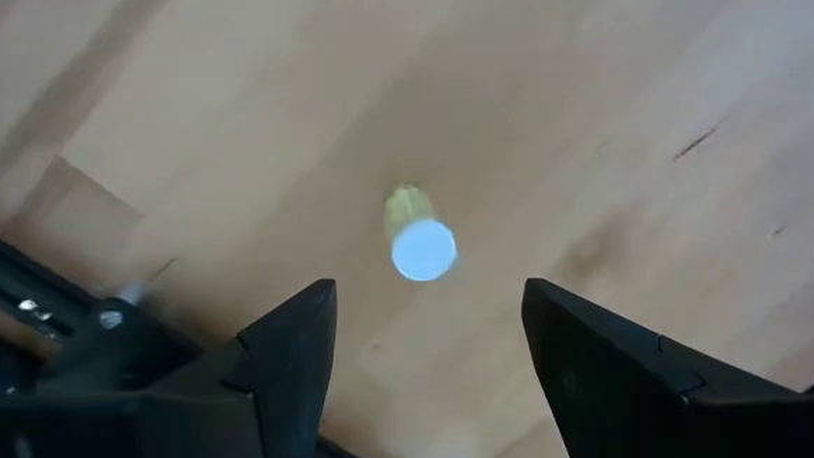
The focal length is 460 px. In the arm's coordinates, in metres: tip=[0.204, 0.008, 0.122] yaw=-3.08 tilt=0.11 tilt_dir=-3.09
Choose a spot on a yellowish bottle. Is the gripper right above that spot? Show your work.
Yellowish bottle: at (420, 241)
Where the gripper would land: (377, 168)
Offset right in the image ≈ 0.013 m
Offset up in the image ≈ -0.018 m
Image right, in the arm's axes = (cos(yaw), sin(yaw)) = (cos(-3.08), sin(-3.08)) = (-0.998, -0.062)
Image up, in the arm's axes = (-sin(yaw), cos(yaw)) = (0.062, -0.998)
Move = offset right × image right + offset up × image up = 0.013 × (-0.998, -0.062) + (-0.018) × (0.062, -0.998) = (-0.014, 0.017) m
Target = tip + move = (0.204, 0.008) + (-0.014, 0.017) = (0.190, 0.025) m
Length of the move = √((-0.014)² + 0.017²) = 0.022 m
Lined up (within 0.02 m)? 0.022 ≥ 0.02, so no
